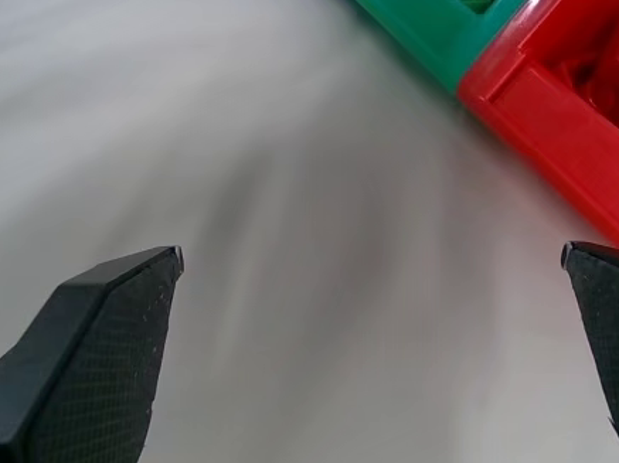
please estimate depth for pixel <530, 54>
7.3 inches
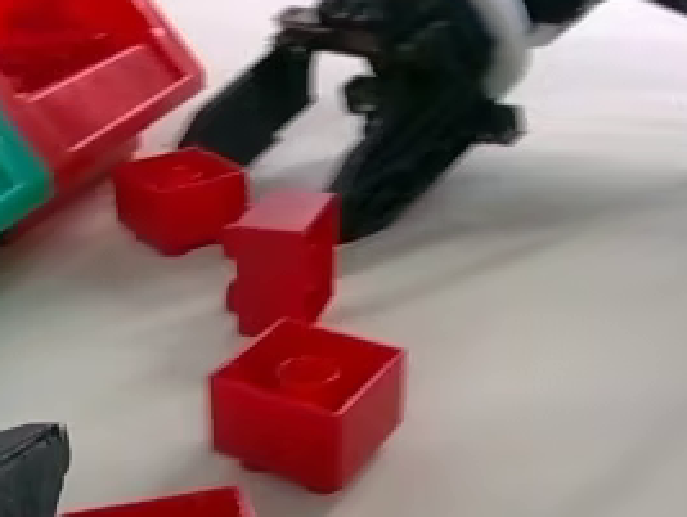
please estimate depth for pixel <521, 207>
13.8 inches
